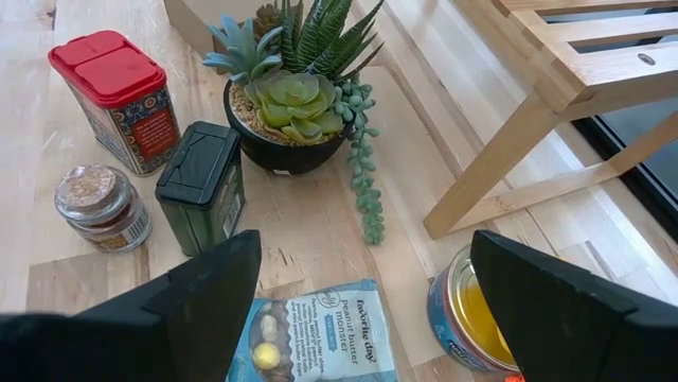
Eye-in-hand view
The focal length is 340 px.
Should I tell a person facing the camera to turn to their right from the potted succulent at [298, 101] to find the can at [117, 80]?
1) yes 2) no
1
Which thirds line would the tiny round jar at [97, 201] have to cross the centre of the frame to reach: right or left?
1) right 2) left
1
Suppose this photo were printed on window glass so it reads correctly from indoors. Seen from outdoors, is the potted succulent at [298, 101] to the left or right of the tiny round jar at [97, 201]?
1) left 2) right
1
Would the can at [117, 80] be cut away before the middle if you cropped the photo bit by bit from its right side?
1) no 2) yes
1
